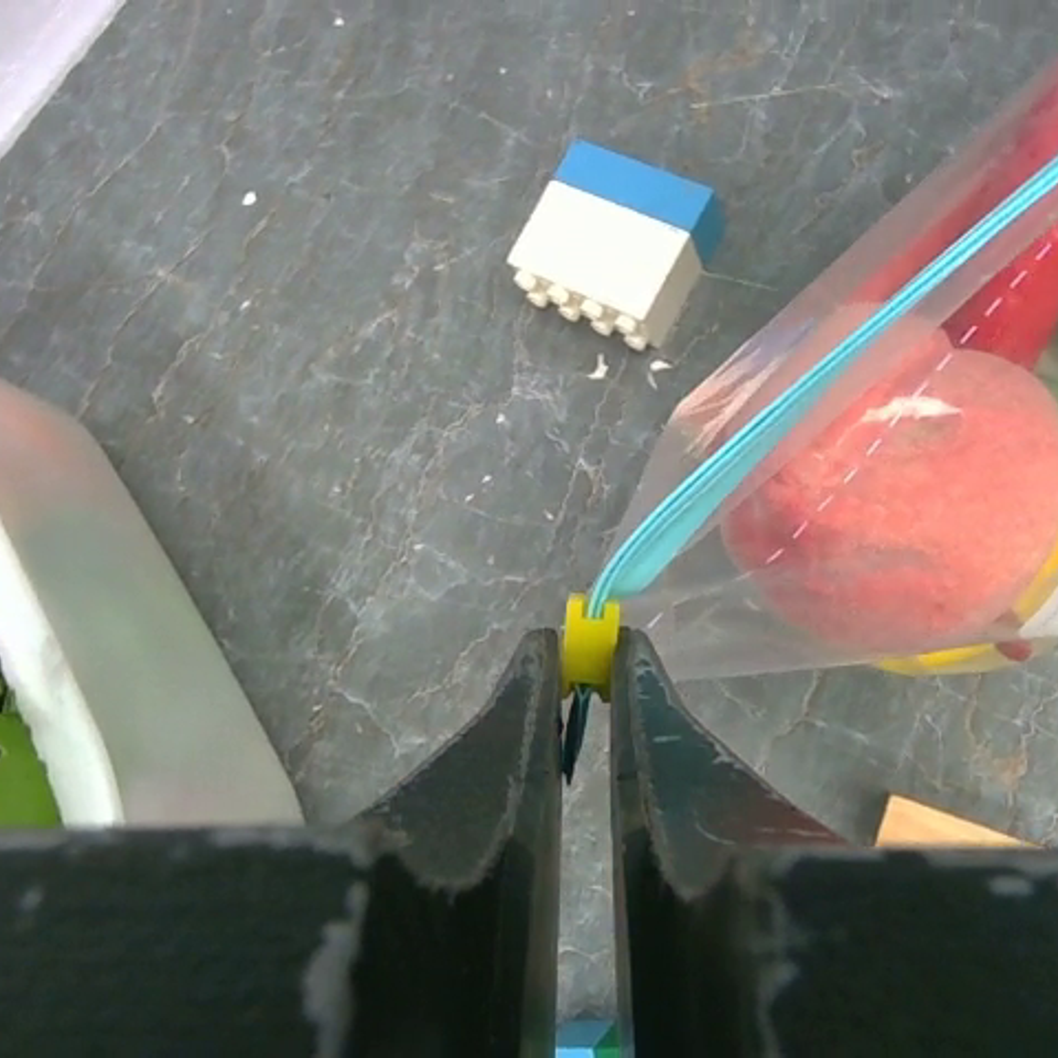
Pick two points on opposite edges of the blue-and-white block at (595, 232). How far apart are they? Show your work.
Real span ≈ 6.9 cm
Endpoints: (538, 202), (692, 284)
Apparent span = √((692 − 538)² + (284 − 202)²) = 174 px
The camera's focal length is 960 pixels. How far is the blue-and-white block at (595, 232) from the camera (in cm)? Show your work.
Distance = focal length × real span ÷ apparent span = 960 × 6.9 ÷ 174 = 38.1 cm
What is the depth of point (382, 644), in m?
0.397
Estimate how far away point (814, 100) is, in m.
0.391
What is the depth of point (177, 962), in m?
0.031
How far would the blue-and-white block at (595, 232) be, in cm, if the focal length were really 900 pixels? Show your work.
Distance = focal length × real span ÷ apparent span = 900 × 6.9 ÷ 174 = 35.7 cm
